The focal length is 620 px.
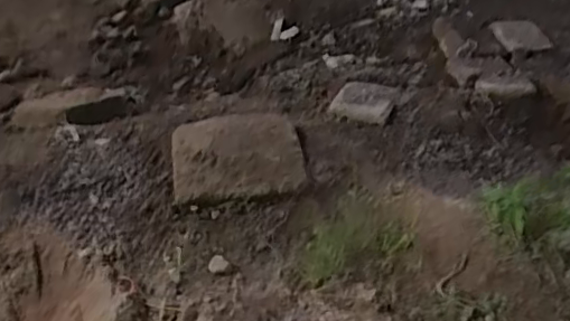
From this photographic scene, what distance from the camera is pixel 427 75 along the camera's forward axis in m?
1.33

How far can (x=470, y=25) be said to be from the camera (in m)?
1.56

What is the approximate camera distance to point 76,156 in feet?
3.45

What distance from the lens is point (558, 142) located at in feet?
3.77

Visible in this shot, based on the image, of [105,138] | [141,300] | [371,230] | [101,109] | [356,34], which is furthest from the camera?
[356,34]

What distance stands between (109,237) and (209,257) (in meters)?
0.14

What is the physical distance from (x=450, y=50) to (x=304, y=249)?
2.498ft

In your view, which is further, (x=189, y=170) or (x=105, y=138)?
(x=105, y=138)

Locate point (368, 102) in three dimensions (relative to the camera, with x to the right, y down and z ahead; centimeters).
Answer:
(15.0, -10.5, 113.6)

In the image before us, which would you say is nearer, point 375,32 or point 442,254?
point 442,254

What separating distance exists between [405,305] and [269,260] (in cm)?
18.5

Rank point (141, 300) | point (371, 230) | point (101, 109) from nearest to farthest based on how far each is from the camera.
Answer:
1. point (141, 300)
2. point (371, 230)
3. point (101, 109)

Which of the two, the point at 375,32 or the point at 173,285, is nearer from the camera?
the point at 173,285

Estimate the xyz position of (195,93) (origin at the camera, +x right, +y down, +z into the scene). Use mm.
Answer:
(-254, -190, 1751)

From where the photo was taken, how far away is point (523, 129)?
1.17m

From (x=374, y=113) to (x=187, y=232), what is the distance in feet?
1.39

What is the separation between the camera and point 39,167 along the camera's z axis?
986 mm

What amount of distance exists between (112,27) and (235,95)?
92.3 centimetres

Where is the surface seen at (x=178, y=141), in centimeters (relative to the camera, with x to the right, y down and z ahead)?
(-17.5, -3.1, 101.6)

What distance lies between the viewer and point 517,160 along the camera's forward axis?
1.08 meters

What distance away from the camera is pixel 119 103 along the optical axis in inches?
59.02

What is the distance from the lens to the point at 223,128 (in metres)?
1.00

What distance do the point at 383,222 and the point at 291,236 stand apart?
5.06 inches
